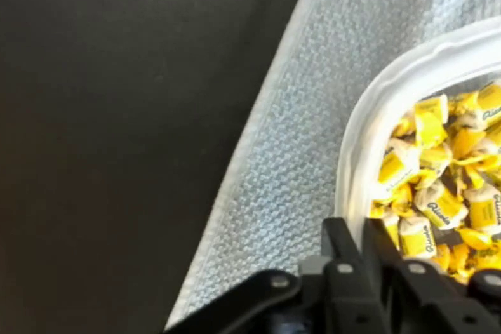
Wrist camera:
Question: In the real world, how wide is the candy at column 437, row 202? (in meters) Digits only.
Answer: 0.016

